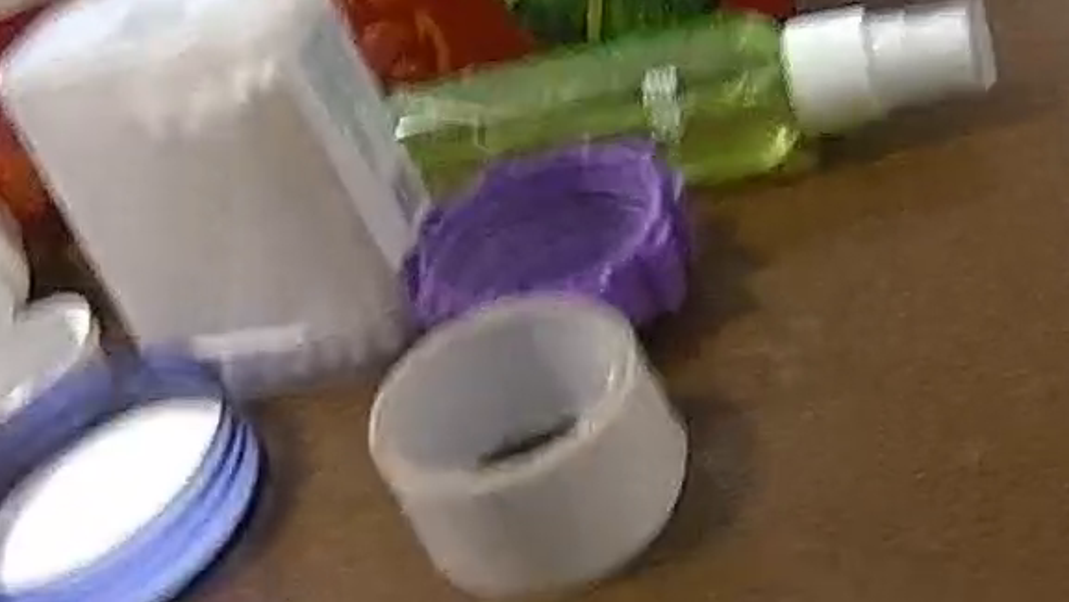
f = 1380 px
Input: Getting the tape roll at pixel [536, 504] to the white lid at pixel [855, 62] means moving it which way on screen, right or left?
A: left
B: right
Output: B
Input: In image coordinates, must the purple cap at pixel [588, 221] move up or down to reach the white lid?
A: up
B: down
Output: A
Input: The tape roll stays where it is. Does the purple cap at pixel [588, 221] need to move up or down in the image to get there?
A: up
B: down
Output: B
